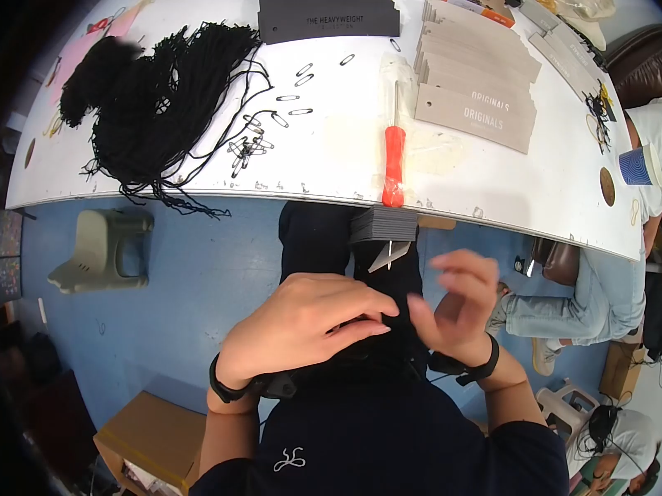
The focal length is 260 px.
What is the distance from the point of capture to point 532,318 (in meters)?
0.720

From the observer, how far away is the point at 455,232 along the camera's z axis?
884 mm

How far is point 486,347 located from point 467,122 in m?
0.261

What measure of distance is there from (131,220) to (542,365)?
1.796 metres

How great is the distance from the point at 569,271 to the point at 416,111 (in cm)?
78.5

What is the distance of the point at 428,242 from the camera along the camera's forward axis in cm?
92.6

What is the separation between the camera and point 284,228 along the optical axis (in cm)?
51.6

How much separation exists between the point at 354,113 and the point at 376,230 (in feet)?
0.315

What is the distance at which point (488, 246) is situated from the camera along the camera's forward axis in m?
0.901

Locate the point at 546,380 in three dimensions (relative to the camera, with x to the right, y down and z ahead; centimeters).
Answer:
(143.9, 90.0, 107.9)

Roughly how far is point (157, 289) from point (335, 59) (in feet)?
3.417

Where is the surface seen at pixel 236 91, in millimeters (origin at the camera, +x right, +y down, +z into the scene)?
(-84, -132, 177)

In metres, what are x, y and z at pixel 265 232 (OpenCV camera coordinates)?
(-0.240, -0.058, 0.909)

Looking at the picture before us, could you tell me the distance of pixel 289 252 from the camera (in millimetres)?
511

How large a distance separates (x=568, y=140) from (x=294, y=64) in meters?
0.322

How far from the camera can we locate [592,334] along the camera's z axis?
0.471m

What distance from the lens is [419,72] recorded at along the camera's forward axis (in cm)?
17.4

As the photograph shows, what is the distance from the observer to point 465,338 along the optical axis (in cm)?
17.7
